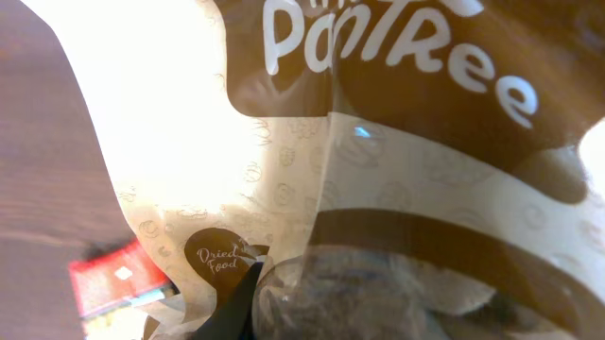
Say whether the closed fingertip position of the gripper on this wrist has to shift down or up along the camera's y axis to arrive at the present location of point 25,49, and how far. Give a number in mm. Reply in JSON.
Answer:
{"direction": "up", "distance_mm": 208}

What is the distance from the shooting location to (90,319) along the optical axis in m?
0.308

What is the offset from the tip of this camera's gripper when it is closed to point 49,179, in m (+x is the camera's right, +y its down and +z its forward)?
(-0.321, -0.022, 0.287)

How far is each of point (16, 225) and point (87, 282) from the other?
0.140m

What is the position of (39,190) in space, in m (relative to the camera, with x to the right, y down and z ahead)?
(-0.332, 0.025, 0.379)

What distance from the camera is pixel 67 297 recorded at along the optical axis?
0.343 meters

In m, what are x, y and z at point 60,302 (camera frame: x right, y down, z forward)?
(-0.275, 0.149, 0.341)

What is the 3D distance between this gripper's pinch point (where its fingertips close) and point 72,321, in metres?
0.376

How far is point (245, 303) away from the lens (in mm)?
72

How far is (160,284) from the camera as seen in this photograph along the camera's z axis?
316 mm

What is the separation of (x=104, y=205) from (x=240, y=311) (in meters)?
0.381

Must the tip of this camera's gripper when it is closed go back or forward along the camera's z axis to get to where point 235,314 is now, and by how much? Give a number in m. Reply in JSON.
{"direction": "back", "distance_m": 0.029}

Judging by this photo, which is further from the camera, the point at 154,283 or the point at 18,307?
the point at 18,307

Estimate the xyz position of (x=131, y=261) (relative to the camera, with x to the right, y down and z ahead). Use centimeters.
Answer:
(-18.3, 9.6, 32.3)

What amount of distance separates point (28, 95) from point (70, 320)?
1.001 feet

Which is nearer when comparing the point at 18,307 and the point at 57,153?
the point at 18,307

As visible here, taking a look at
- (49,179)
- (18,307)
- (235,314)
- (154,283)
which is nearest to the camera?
(235,314)

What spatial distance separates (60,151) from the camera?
39.3cm

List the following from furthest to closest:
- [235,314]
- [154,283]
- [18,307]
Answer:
[18,307] → [154,283] → [235,314]

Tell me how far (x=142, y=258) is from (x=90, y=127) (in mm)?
202

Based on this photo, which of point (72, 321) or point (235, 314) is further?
point (72, 321)

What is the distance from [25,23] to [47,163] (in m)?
0.234

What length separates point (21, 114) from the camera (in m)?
0.409

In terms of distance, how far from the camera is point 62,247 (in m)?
0.359

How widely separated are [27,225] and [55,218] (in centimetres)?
3.3

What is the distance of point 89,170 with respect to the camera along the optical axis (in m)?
0.385

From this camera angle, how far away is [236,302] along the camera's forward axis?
0.226 feet
